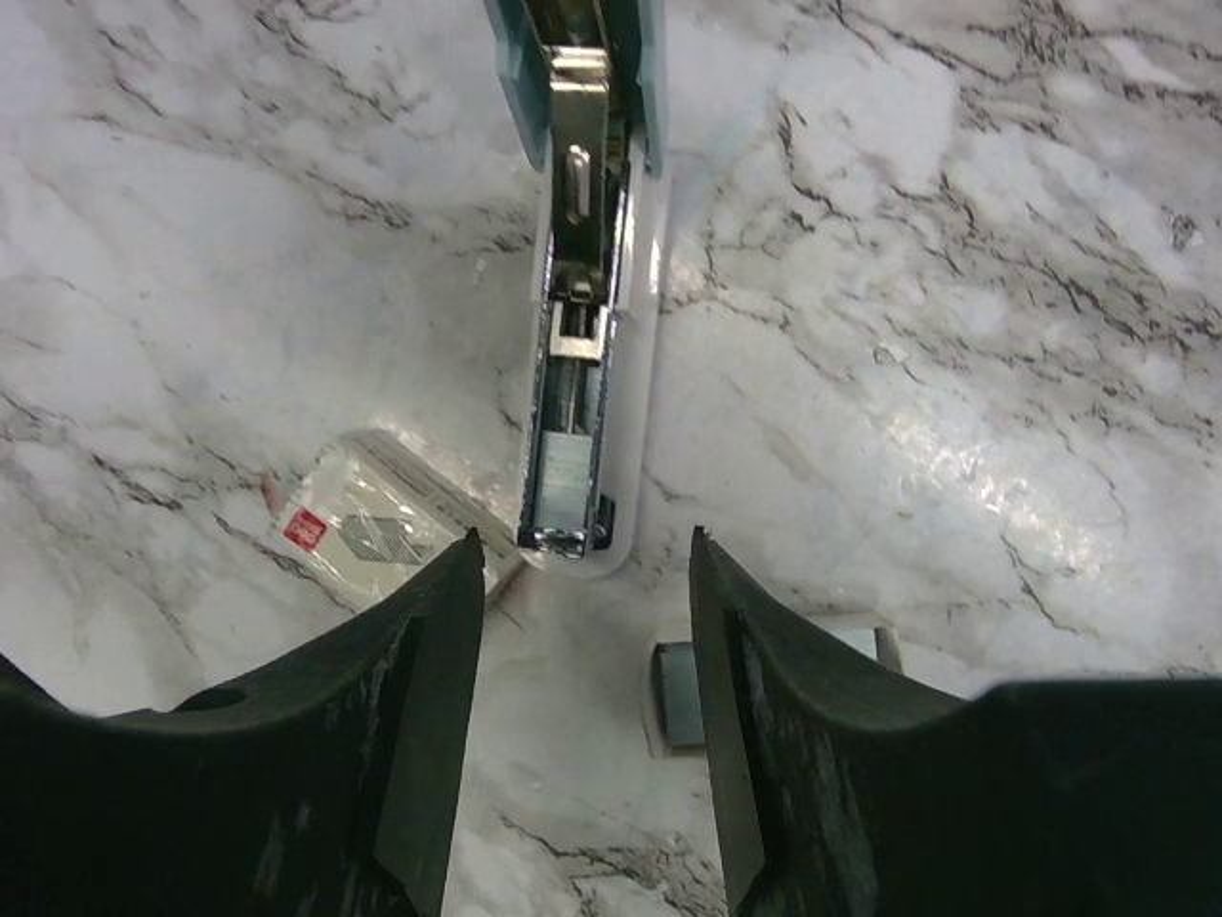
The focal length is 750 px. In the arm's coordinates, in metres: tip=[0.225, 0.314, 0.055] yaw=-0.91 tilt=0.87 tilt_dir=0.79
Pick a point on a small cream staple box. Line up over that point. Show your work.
Small cream staple box: at (371, 514)
Where the gripper would land: (607, 544)
Error right in the picture ~ -0.057 m
Error up in the picture ~ 0.006 m
Picture right, in the arm's axes = (cos(yaw), sin(yaw)) = (cos(-0.91), sin(-0.91)) = (0.614, -0.790)
Picture up, in the arm's axes = (-sin(yaw), cos(yaw)) = (0.790, 0.614)
Move = error right * picture right + error up * picture up = -0.057 * (0.614, -0.790) + 0.006 * (0.790, 0.614) = (-0.030, 0.049) m
Goal = tip + move = (0.225, 0.314) + (-0.030, 0.049) = (0.195, 0.363) m
Length of the move = sqrt((-0.030)**2 + 0.049**2) = 0.057 m
Lined up to begin with (within 0.02 m)? 0.057 >= 0.02, so no
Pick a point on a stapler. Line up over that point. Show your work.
Stapler: at (579, 62)
Where the gripper would land: (607, 544)
Error right in the picture ~ 0.003 m
Error up in the picture ~ 0.090 m
Picture right, in the arm's axes = (cos(yaw), sin(yaw)) = (cos(-0.91), sin(-0.91)) = (0.614, -0.790)
Picture up, in the arm's axes = (-sin(yaw), cos(yaw)) = (0.790, 0.614)
Move = error right * picture right + error up * picture up = 0.003 * (0.614, -0.790) + 0.090 * (0.790, 0.614) = (0.073, 0.053) m
Goal = tip + move = (0.225, 0.314) + (0.073, 0.053) = (0.298, 0.367) m
Length of the move = sqrt(0.073**2 + 0.053**2) = 0.090 m
Lined up to begin with (within 0.02 m)? 0.090 >= 0.02, so no
